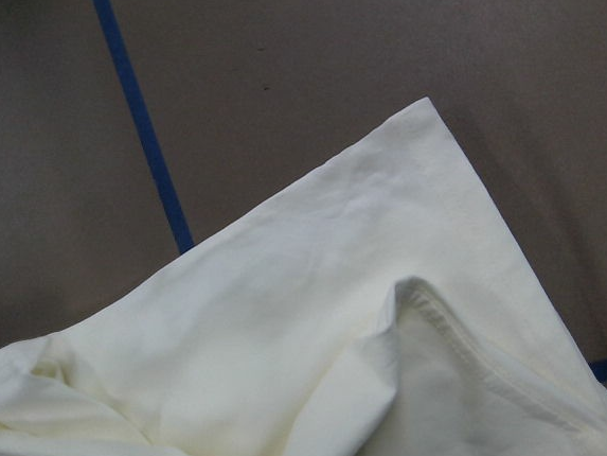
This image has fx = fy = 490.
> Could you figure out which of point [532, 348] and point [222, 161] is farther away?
Point [222, 161].
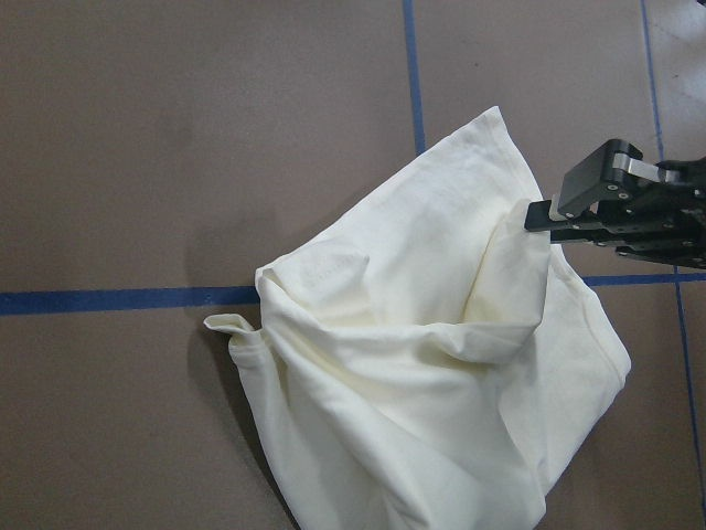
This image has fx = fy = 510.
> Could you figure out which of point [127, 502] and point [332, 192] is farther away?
Point [332, 192].
